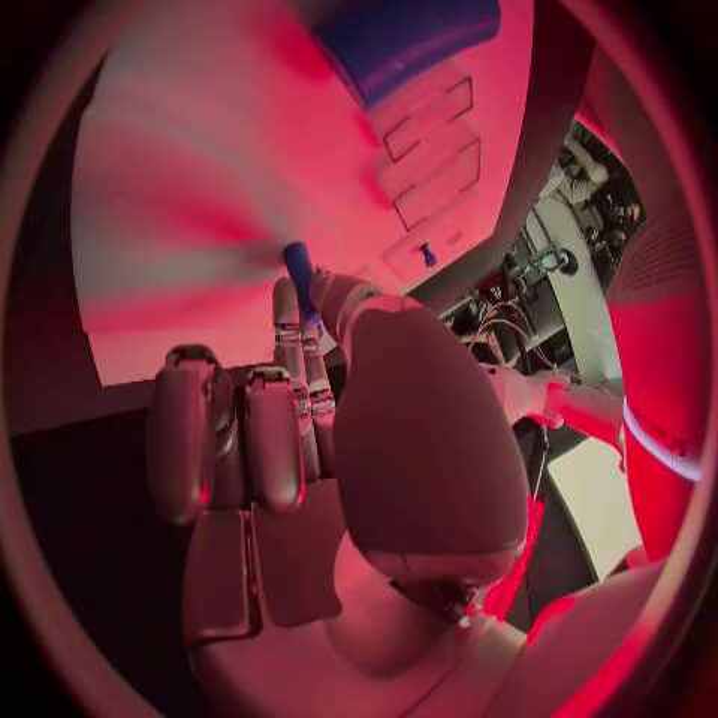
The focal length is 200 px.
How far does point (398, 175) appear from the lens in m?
0.102

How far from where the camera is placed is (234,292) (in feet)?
0.437

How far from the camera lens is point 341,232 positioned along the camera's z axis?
0.462 feet

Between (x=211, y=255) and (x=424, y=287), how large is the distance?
0.355m

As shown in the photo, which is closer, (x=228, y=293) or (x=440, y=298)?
(x=228, y=293)

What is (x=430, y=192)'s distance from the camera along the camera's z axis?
4.61 inches

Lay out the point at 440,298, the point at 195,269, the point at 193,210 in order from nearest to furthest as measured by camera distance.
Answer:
1. the point at 193,210
2. the point at 195,269
3. the point at 440,298

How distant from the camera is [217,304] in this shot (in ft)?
0.432

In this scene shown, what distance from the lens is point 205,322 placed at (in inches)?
5.50

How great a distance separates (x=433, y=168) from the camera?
9.9 centimetres

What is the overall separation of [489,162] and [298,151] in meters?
0.164

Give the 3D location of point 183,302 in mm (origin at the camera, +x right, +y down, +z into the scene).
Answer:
(-118, -31, 107)

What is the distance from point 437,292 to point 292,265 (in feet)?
1.314

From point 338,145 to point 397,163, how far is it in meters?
0.034

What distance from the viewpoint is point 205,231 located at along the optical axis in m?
0.081

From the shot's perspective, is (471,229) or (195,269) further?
(471,229)

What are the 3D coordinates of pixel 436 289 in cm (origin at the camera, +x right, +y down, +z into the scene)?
(17.9, -12.0, 40.7)

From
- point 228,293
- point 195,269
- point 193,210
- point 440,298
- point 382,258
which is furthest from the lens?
point 440,298

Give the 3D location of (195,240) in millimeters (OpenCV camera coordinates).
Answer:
(-86, -51, 81)

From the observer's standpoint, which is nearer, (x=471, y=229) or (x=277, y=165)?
(x=277, y=165)

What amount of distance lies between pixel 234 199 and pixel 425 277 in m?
0.298

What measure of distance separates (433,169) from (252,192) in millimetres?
107

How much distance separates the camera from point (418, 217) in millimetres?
133
